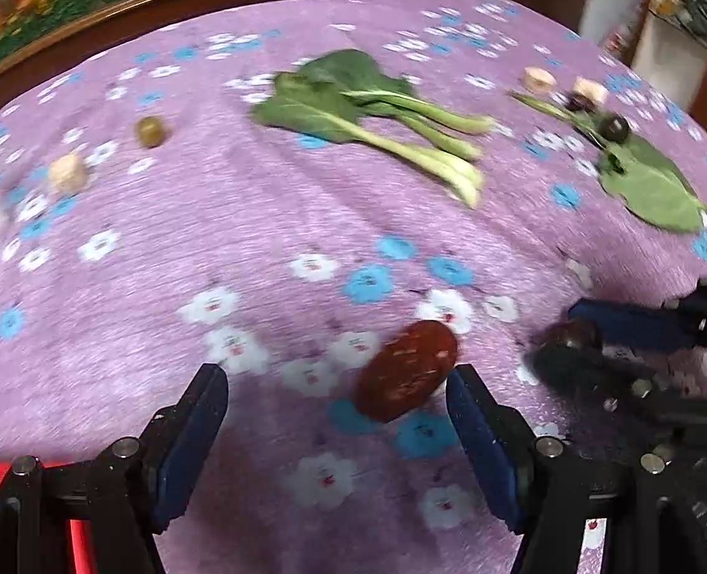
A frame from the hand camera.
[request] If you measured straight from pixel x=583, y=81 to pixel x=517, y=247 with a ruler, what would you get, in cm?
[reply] 23.0 cm
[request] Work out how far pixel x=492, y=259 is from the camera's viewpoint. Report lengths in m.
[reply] 0.179 m
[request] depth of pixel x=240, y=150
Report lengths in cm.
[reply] 22.8 cm
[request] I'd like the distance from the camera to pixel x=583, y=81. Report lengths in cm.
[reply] 26.8 cm
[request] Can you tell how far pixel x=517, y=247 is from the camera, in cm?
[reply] 18.2 cm
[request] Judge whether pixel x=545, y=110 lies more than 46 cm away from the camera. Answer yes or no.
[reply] no
